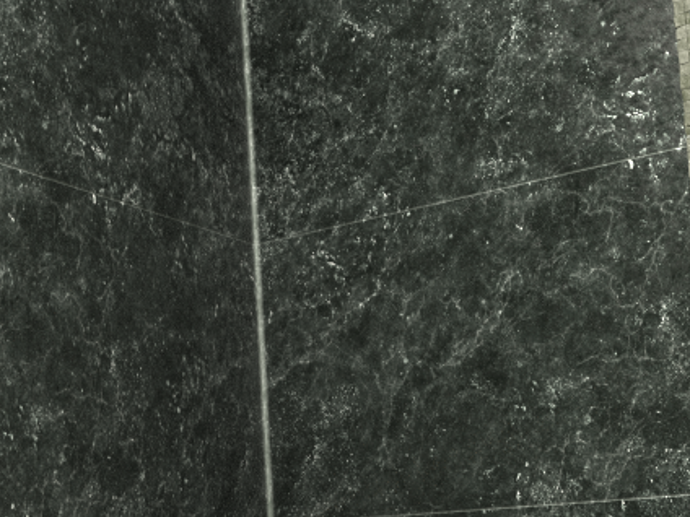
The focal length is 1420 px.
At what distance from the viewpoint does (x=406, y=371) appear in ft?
8.62

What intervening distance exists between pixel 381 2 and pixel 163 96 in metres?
0.43

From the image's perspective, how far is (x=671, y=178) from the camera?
87.6 inches

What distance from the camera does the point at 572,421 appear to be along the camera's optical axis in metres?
2.34

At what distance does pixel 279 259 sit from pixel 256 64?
401 mm

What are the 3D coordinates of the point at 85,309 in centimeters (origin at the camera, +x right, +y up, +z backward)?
(-38, -8, -235)

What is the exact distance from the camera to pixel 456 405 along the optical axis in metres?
2.53

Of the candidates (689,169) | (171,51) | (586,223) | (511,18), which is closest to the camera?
(689,169)

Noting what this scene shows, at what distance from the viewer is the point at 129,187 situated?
2.52 metres

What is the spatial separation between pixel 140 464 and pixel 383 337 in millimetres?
490

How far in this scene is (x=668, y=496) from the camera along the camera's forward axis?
2188mm

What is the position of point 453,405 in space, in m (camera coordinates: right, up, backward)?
(0.19, -0.26, -2.54)

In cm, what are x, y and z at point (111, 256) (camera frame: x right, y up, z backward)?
(-36, 0, -244)

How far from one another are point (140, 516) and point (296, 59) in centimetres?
96

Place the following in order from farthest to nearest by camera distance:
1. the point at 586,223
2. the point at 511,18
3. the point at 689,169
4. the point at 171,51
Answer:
the point at 171,51 → the point at 511,18 → the point at 586,223 → the point at 689,169

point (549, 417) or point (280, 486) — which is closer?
point (549, 417)

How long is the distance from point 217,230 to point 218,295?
4.9 inches

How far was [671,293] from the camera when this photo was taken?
221cm

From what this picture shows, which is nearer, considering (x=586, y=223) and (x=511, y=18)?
(x=586, y=223)

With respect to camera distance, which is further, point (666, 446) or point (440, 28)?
point (440, 28)

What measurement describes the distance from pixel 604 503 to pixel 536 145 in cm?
62

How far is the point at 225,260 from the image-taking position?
2.82 meters

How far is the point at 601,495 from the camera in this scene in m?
2.28
